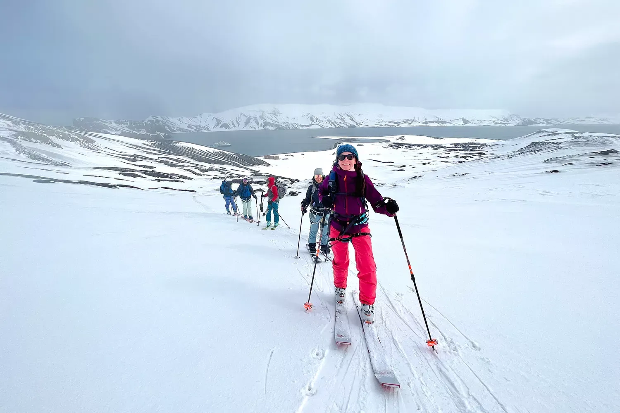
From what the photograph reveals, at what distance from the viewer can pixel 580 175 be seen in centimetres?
1725

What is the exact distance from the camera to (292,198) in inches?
995

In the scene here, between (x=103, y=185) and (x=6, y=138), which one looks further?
(x=6, y=138)

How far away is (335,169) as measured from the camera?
4195 mm

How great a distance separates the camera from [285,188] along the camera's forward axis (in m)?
9.59

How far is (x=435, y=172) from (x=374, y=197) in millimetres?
39827

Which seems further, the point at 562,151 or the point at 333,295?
the point at 562,151

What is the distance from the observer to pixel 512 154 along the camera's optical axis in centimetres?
4850

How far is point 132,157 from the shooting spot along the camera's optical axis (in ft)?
203

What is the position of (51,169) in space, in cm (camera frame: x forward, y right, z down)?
(2744, -2915, -416)

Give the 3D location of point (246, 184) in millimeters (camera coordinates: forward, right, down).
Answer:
(11773, -3085, -1068)

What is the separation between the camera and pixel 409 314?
400 centimetres

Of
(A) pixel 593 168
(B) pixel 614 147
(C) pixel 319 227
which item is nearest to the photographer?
(C) pixel 319 227

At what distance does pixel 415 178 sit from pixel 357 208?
3701 centimetres

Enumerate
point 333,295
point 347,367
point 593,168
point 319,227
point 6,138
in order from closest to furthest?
point 347,367 → point 333,295 → point 319,227 → point 593,168 → point 6,138

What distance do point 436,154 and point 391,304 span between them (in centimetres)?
8643

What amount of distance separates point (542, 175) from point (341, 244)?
2513 centimetres

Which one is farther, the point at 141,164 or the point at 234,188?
the point at 141,164

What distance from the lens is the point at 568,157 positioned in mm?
28172

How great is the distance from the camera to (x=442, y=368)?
9.64 feet

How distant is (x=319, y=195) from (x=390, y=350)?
2.52 metres

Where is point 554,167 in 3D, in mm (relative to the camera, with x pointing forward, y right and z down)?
(23828, 23903, -3819)

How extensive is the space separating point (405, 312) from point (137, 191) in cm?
2353
